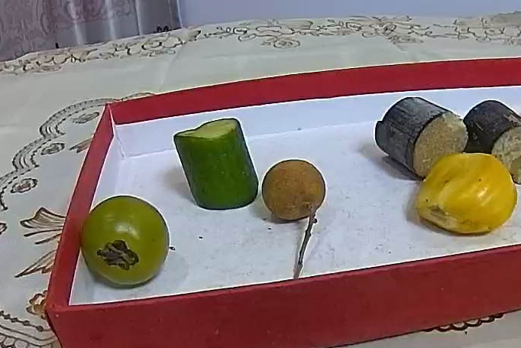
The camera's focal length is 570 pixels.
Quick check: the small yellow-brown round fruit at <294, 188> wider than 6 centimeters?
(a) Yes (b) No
(b)
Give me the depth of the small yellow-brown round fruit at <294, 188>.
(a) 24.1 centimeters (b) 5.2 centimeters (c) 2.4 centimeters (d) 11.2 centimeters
(a)
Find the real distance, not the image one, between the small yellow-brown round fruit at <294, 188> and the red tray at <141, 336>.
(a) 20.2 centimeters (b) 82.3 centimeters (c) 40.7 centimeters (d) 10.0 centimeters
(d)
